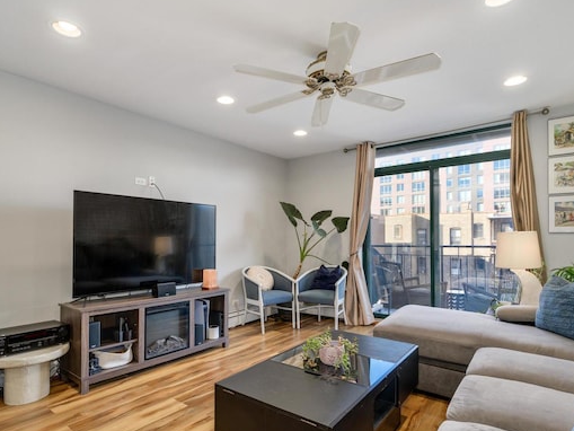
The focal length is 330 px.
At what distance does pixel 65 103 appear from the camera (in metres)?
3.01

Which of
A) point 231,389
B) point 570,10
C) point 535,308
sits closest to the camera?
point 231,389

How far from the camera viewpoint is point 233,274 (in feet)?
15.5

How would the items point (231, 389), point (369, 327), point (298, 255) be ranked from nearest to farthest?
point (231, 389)
point (369, 327)
point (298, 255)

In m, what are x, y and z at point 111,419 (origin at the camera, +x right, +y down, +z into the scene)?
(-1.22, 1.41, 2.15)

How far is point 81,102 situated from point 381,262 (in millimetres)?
4357

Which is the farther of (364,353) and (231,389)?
(364,353)

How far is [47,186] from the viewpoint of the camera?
2.85 metres

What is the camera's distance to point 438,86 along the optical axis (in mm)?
3159

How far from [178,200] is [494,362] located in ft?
11.1

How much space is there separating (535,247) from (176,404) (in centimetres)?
344

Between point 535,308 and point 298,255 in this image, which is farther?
point 298,255

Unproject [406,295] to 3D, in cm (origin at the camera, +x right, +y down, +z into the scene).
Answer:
(172, 117, 489)

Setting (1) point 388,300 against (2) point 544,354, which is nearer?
(2) point 544,354

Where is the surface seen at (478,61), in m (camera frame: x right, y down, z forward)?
(1.48, -1.19, 2.74)

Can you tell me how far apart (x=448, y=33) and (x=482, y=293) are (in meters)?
3.32

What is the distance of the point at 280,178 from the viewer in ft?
18.8

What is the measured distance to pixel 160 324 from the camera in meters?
3.18

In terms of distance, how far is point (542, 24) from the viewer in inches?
89.6

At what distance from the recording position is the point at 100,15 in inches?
80.0

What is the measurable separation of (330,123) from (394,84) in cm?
113

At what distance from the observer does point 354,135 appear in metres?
4.65

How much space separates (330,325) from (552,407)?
136 inches
